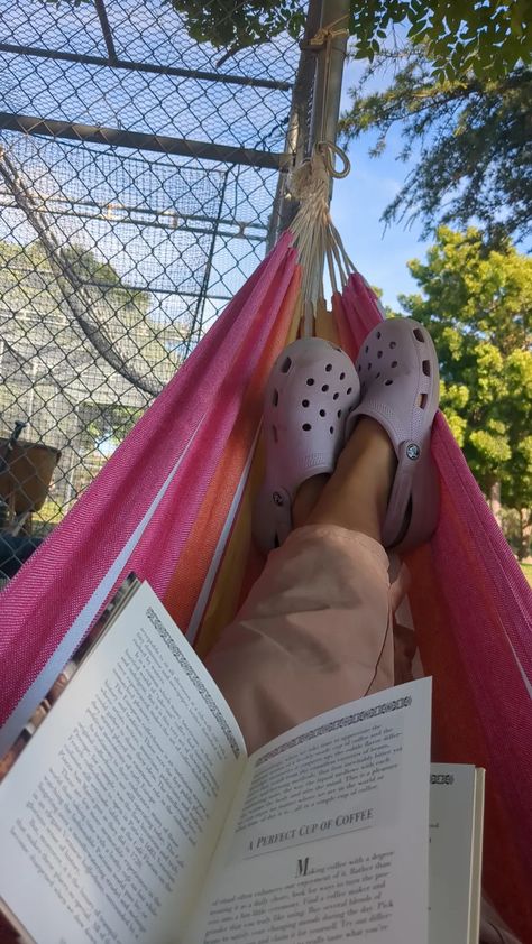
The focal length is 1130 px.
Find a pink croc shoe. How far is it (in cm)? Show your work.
Pixel: (404, 422)
Edge pixels: (393, 318), (413, 547)
Apparent span = √((413 - 393)² + (547 - 318)²) = 230 px
Actual span ≈ 25.7 cm
Depth = focal length · actual span / apparent span = 1130 · 25.7 / 230 = 126.3 cm
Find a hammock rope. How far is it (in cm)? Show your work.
Pixel: (318, 229)
Edge pixels: (311, 334), (320, 141)
Apparent span = √((320 - 311)² + (334 - 141)²) = 193 px
Actual span ≈ 24.5 cm
Depth = focal length · actual span / apparent span = 1130 · 24.5 / 193 = 143.4 cm
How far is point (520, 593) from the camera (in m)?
0.98
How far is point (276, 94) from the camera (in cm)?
168.2
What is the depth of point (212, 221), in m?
1.84
